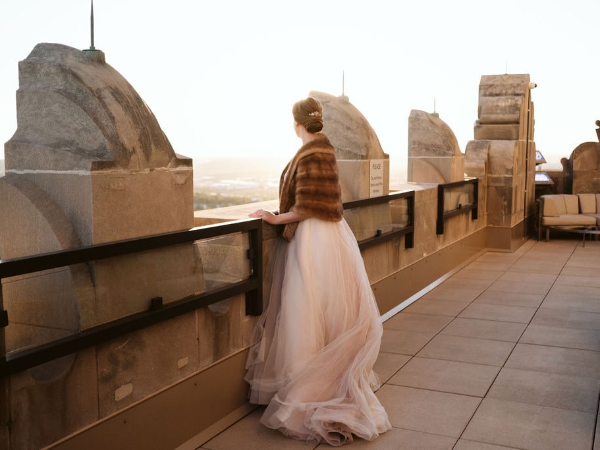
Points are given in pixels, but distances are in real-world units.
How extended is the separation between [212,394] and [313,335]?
0.70m

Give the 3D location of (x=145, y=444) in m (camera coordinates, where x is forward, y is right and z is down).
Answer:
(3.57, -0.77, 1.09)

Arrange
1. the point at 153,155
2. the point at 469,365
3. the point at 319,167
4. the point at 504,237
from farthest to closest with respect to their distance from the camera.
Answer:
the point at 504,237, the point at 469,365, the point at 319,167, the point at 153,155

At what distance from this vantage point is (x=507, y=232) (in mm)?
11376

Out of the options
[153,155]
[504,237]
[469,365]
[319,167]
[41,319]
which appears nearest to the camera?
[41,319]

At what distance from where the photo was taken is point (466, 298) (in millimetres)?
7859

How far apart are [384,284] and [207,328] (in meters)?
3.35

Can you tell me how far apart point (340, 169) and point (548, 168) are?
11.2 metres

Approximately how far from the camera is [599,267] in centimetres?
996

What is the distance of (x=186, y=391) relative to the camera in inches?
152

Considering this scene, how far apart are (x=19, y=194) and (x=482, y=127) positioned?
10.1 metres

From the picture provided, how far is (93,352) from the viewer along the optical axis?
10.4 feet

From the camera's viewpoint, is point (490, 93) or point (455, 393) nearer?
point (455, 393)

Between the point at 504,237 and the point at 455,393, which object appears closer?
the point at 455,393

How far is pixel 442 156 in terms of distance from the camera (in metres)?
9.46

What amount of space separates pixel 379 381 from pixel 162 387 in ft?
5.87

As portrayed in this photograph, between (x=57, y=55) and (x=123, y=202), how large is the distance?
74cm

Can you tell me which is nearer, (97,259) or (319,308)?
(97,259)

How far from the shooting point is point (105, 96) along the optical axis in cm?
332

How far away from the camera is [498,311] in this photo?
7236 mm

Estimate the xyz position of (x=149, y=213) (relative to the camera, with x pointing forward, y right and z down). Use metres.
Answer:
(3.50, -0.74, -0.06)

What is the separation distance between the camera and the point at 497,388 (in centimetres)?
492

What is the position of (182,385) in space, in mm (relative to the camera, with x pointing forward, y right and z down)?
(3823, -625, 857)
